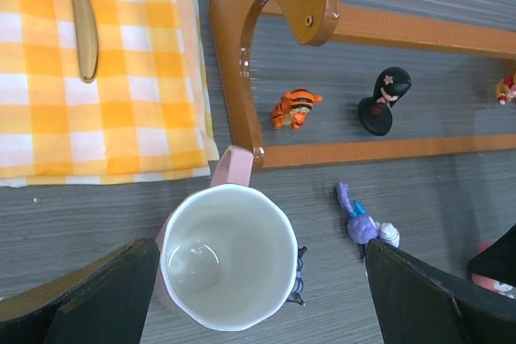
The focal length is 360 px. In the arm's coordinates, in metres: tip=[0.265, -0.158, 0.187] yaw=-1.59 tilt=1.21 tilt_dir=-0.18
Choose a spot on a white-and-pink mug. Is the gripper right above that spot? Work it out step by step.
White-and-pink mug: pixel (227, 242)
Spot straight below the gripper: (182, 278)
Gap right in the image ≈ 0.029 m
Gap up in the image ≈ 0.028 m
Image right, in the arm's axes = (cos(yaw), sin(yaw)) = (cos(-1.59), sin(-1.59)) = (-0.019, -1.000)
Image up, in the arm's axes = (-sin(yaw), cos(yaw)) = (1.000, -0.019)
Move = gap right · image right + gap up · image up = 0.029 · (-0.019, -1.000) + 0.028 · (1.000, -0.019) = (0.027, -0.030) m
Target = tip + move = (0.265, -0.158) + (0.027, -0.030) = (0.292, -0.188) m
Length of the move = √(0.027² + (-0.030)²) = 0.040 m
Lined up (within 0.02 m)? 0.040 ≥ 0.02, so no
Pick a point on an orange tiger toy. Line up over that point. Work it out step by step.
Orange tiger toy: pixel (296, 104)
Spot straight below the gripper: (182, 278)
Gap right in the image ≈ 0.075 m
Gap up in the image ≈ 0.143 m
Image right, in the arm's axes = (cos(yaw), sin(yaw)) = (cos(-1.59), sin(-1.59)) = (-0.019, -1.000)
Image up, in the arm's axes = (-sin(yaw), cos(yaw)) = (1.000, -0.019)
Move = gap right · image right + gap up · image up = 0.075 · (-0.019, -1.000) + 0.143 · (1.000, -0.019) = (0.142, -0.078) m
Target = tip + move = (0.265, -0.158) + (0.142, -0.078) = (0.407, -0.236) m
Length of the move = √(0.142² + (-0.078)²) = 0.162 m
Already lined up (within 0.02 m)? 0.162 ≥ 0.02, so no
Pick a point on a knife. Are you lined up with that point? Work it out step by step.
Knife: pixel (86, 31)
Spot straight below the gripper: (182, 278)
Gap right in the image ≈ -0.097 m
Gap up in the image ≈ 0.204 m
Image right, in the arm's axes = (cos(yaw), sin(yaw)) = (cos(-1.59), sin(-1.59)) = (-0.019, -1.000)
Image up, in the arm's axes = (-sin(yaw), cos(yaw)) = (1.000, -0.019)
Move = gap right · image right + gap up · image up = -0.097 · (-0.019, -1.000) + 0.204 · (1.000, -0.019) = (0.206, 0.093) m
Target = tip + move = (0.265, -0.158) + (0.206, 0.093) = (0.471, -0.065) m
Length of the move = √(0.206² + 0.093²) = 0.226 m
Lined up (within 0.02 m)? 0.226 ≥ 0.02, so no
